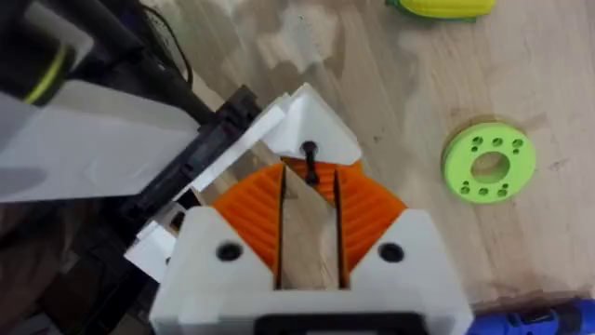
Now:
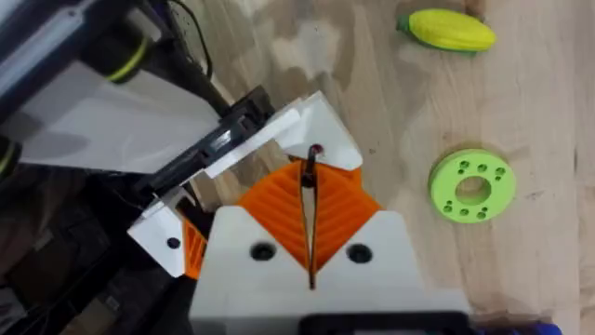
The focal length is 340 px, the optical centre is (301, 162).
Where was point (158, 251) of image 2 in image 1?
[159, 273]
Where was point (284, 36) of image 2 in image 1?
[269, 30]
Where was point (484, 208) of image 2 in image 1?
[505, 185]
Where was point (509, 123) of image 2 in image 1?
[521, 90]
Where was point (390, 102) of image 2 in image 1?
[390, 85]
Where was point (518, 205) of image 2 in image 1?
[541, 177]
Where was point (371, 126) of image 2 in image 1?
[372, 112]
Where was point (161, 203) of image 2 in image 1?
[154, 222]
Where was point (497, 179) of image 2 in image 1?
[515, 152]
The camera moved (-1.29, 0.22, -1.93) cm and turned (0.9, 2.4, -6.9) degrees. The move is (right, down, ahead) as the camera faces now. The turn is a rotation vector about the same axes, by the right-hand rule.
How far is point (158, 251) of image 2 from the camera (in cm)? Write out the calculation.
Match in image 1: (159, 273)
Lens distortion: small
With the camera's turn undone = (159, 273) rotated by (-0.9, -2.4, 6.9) degrees = (128, 262)
Shift in x = 128 - 158 = -30 px
Pixels from centre = 128 - 301 = -173 px
Depth = (focal length · move right - pixels from centre · move ahead) / shift = (340 · (-1.29) - (-173) · (-1.93)) / (-30) = (-438.6 - 333.89) / (-30) = -772.49 / (-30) = 25.7 cm
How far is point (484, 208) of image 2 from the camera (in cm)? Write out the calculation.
Match in image 1: (505, 185)
Lens distortion: small
With the camera's turn undone = (505, 185) rotated by (-0.9, -2.4, 6.9) degrees = (482, 213)
Shift in y = 213 - 208 = 5 px, too small to triangulate
Estimated depth ≈ 39.2 cm
